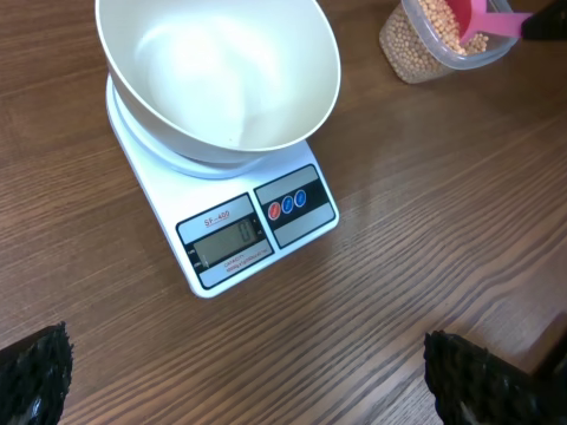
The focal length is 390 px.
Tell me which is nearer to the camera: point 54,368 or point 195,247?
point 54,368

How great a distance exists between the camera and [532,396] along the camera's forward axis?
67mm

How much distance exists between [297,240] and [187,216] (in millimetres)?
97

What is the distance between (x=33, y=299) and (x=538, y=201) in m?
0.575

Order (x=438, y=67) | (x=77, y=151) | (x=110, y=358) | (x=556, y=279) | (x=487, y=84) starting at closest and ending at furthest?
(x=110, y=358) < (x=77, y=151) < (x=438, y=67) < (x=556, y=279) < (x=487, y=84)

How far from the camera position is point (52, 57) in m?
0.292

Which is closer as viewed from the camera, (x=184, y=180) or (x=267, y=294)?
(x=184, y=180)

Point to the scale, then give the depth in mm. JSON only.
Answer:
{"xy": [268, 224], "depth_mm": 318}

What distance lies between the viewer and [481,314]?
0.423 metres

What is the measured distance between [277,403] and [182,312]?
104mm

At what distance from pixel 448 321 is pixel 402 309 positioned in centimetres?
5.9

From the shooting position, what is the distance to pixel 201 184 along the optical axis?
0.295m

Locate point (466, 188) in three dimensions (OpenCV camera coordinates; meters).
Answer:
(0.213, -0.028, 0.464)

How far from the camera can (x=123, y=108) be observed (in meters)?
0.269

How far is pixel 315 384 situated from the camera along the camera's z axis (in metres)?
0.319

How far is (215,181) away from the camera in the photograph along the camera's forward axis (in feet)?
0.985

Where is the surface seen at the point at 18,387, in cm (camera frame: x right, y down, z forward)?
(-5.3, 3.5, 7.2)

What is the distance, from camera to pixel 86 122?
291 millimetres

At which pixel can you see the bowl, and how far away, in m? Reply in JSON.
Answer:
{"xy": [232, 96], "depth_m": 0.312}
